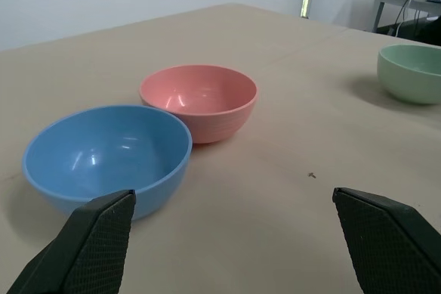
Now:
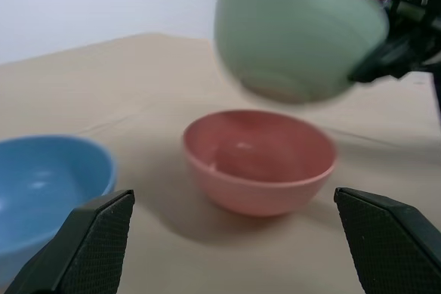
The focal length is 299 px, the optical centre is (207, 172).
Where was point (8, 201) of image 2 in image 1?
[102, 158]
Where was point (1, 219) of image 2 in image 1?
[95, 172]
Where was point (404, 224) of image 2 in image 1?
on the gripper
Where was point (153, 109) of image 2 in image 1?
hidden
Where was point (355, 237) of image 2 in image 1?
on the gripper
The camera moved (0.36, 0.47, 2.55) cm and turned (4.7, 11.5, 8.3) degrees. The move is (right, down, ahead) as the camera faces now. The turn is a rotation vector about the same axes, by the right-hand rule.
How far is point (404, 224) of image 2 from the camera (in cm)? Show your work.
In image 1: it moves with the camera, so can't triangulate
Estimated depth ≈ 6.9 cm
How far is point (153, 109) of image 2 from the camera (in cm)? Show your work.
In image 1: hidden, so can't triangulate
Estimated depth ≈ 44.4 cm
